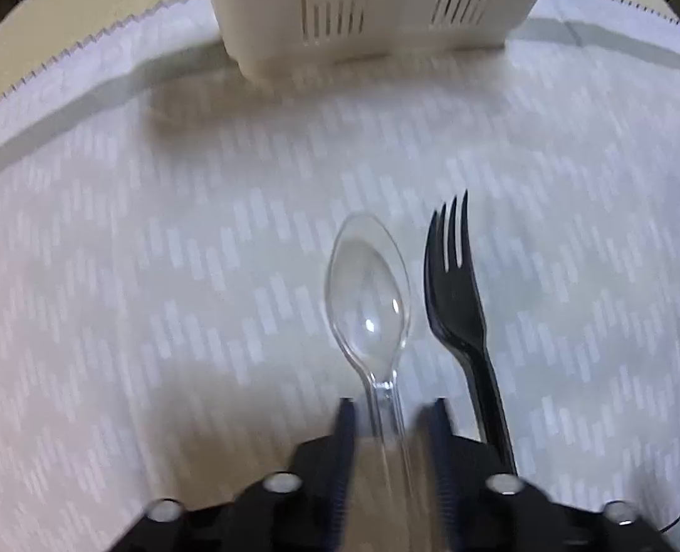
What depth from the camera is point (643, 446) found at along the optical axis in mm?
120

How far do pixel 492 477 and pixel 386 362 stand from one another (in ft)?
0.201

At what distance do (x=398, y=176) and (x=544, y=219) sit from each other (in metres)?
0.062

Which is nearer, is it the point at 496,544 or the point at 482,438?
the point at 496,544

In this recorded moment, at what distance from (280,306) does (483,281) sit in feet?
0.241

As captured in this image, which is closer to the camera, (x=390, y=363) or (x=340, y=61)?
(x=390, y=363)

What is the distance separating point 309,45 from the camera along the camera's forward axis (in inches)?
5.38

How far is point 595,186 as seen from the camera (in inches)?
5.64

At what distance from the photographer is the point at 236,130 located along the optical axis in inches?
5.76

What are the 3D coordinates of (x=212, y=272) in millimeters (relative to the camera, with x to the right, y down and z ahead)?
(-46, -2, 135)

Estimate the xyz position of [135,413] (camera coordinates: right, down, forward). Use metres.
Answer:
(-0.079, 0.049, 0.125)

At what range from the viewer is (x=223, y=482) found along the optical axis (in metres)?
0.120

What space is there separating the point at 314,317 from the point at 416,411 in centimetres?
4.8

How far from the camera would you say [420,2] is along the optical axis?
4.82 inches

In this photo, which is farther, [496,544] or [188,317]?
[188,317]

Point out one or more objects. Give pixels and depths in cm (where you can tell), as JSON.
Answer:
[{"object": "white patterned tablecloth", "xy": [145, 281], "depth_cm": 13.4}, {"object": "clear plastic spoon", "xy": [370, 294]}, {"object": "black plastic fork", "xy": [458, 306], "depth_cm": 13.0}]

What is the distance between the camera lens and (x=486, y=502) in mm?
66

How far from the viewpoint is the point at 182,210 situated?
0.459 feet
